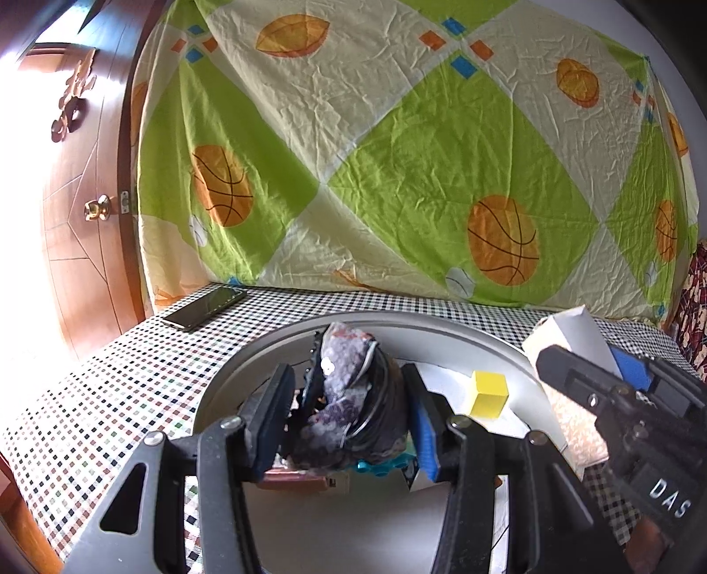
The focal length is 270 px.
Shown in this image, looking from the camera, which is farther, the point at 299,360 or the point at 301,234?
the point at 301,234

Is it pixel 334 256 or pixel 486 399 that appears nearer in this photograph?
pixel 486 399

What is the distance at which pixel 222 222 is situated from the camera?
43.8cm

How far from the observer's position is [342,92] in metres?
0.337

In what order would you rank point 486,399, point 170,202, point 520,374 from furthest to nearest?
1. point 170,202
2. point 520,374
3. point 486,399

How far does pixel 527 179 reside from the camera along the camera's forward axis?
34.3 centimetres

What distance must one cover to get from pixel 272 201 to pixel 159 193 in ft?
0.887

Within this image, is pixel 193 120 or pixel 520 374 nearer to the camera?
pixel 520 374

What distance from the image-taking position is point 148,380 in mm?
237

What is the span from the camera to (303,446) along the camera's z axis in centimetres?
8.6

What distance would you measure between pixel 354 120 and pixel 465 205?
0.733 feet

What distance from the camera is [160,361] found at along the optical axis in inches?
10.68

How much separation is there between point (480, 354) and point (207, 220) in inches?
19.63

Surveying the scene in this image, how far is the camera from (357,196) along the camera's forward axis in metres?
0.416

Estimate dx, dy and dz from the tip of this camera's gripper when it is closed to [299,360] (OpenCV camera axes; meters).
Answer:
(-0.046, 0.024, 0.133)

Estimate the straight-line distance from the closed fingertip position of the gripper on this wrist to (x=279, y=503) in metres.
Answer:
0.106

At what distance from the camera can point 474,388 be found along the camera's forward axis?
0.182 m

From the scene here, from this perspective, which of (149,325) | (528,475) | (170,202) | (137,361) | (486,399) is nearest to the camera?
(528,475)

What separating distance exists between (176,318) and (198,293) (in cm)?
12.2

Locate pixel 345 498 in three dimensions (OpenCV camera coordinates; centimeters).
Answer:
(0.0, 13.1, 14.5)

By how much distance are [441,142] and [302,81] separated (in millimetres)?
252

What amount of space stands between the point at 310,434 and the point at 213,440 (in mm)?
36

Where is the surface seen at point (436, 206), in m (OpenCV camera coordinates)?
(0.144, -0.152, 0.394)

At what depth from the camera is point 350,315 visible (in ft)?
0.907

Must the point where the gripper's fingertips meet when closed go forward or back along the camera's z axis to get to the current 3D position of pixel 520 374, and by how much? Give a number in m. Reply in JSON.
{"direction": "forward", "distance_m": 0.075}

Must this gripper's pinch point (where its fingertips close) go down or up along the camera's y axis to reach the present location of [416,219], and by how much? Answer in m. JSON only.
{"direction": "up", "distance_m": 0.168}

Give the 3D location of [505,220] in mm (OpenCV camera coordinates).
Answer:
(267, -136, 380)
